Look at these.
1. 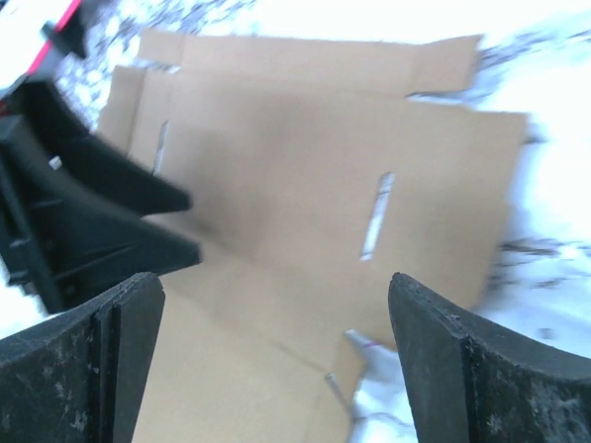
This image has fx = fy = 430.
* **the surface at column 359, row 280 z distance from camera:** 0.241 m
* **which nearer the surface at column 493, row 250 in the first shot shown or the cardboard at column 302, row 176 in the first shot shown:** the surface at column 493, row 250 in the first shot shown
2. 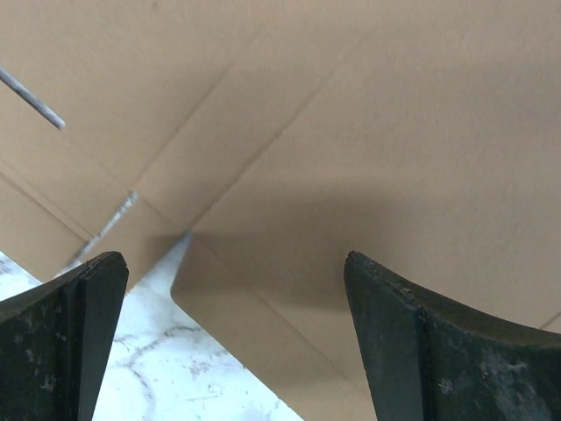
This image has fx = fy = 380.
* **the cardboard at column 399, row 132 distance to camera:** 0.153 m
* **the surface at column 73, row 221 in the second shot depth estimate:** 0.168 m
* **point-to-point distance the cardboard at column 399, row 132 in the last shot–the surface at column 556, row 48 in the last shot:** 0.059 m
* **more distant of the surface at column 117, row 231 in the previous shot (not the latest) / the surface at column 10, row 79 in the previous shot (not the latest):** the surface at column 10, row 79 in the previous shot (not the latest)
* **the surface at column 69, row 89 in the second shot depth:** 0.152 m
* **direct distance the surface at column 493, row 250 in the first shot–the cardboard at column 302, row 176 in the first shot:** 0.117 m
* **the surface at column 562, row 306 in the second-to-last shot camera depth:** 0.186 m
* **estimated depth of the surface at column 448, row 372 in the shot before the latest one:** 0.093 m
